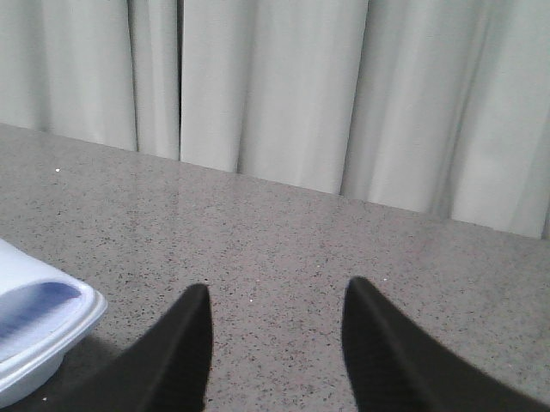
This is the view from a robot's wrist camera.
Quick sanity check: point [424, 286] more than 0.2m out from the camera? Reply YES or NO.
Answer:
YES
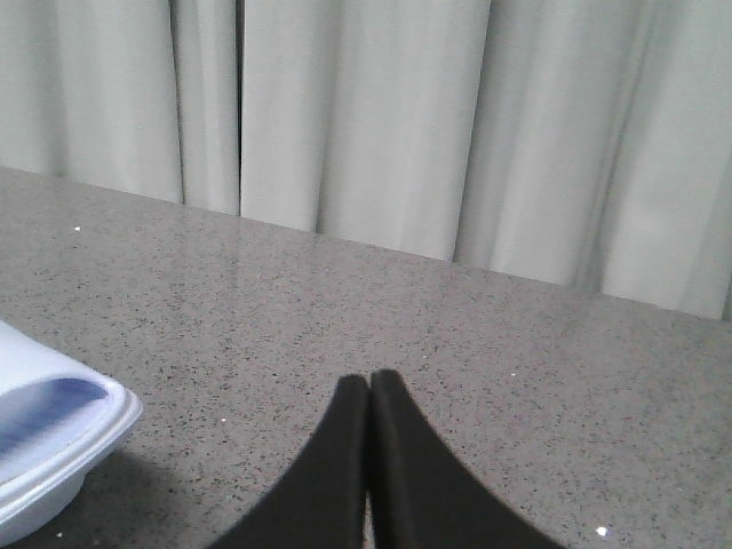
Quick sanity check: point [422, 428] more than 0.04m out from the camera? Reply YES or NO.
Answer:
YES
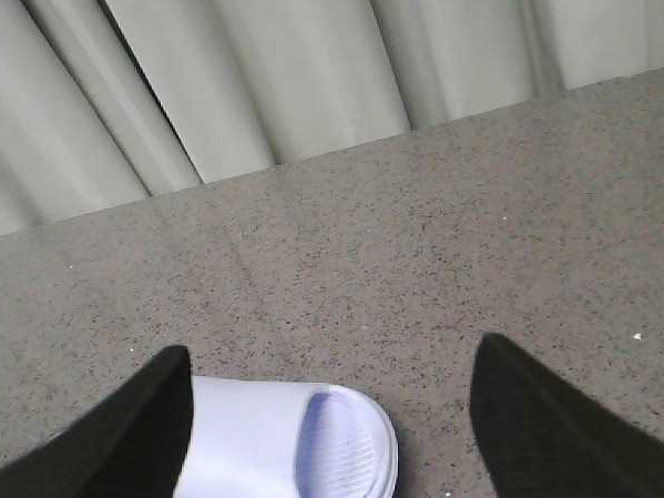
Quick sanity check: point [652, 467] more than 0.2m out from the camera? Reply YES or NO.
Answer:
NO
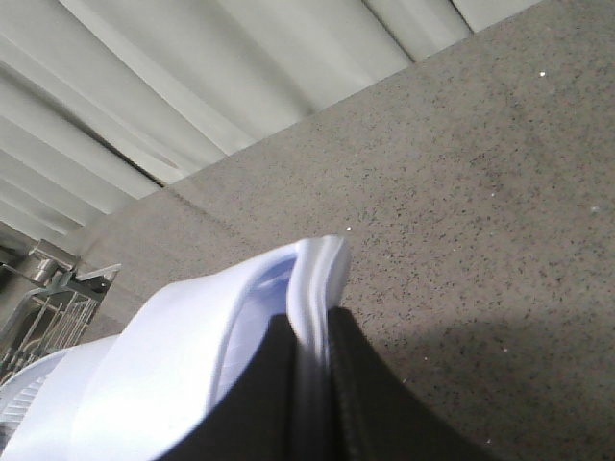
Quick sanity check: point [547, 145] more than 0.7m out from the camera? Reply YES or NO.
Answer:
NO
